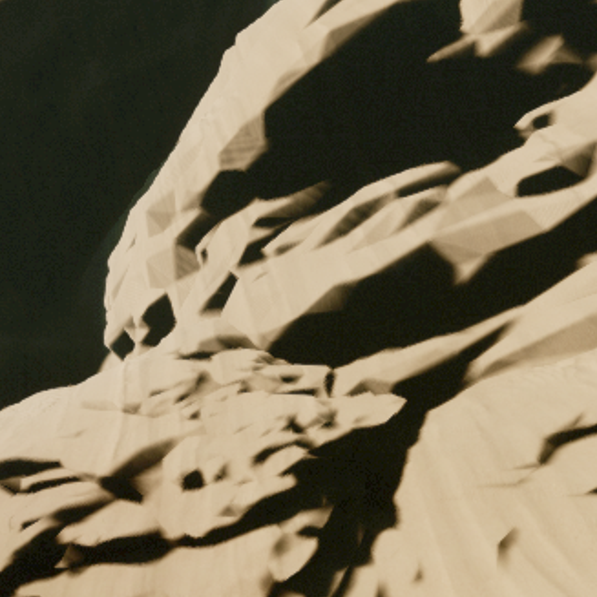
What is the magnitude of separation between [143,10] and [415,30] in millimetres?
17422

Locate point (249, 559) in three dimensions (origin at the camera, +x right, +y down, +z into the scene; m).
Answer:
(-0.81, 4.04, 9.14)

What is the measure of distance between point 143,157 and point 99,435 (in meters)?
20.4

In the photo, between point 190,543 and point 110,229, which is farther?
point 110,229

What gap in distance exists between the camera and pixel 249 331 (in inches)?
548

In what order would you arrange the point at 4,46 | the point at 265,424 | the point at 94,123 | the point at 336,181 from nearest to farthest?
the point at 265,424 → the point at 336,181 → the point at 4,46 → the point at 94,123

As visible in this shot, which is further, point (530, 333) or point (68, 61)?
point (68, 61)

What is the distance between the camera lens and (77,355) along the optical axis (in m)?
22.1

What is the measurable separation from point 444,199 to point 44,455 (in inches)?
407

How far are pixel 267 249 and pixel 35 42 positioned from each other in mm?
19360

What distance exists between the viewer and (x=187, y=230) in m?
15.9

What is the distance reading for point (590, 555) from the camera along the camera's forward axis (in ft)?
29.6

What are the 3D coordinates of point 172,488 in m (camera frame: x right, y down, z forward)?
(-2.36, 3.50, 10.68)

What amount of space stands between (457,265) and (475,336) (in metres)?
1.65

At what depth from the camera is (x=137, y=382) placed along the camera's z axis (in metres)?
13.0

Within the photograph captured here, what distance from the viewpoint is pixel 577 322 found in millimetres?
12430

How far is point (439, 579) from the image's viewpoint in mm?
9346

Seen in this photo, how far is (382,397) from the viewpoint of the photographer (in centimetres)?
1235

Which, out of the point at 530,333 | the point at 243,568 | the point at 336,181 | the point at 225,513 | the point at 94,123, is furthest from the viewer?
the point at 94,123

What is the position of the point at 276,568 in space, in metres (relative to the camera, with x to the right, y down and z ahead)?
(-0.38, 4.10, 9.04)

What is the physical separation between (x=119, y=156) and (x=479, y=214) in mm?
20160

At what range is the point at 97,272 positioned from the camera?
2435 centimetres

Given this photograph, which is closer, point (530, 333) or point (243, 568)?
point (243, 568)
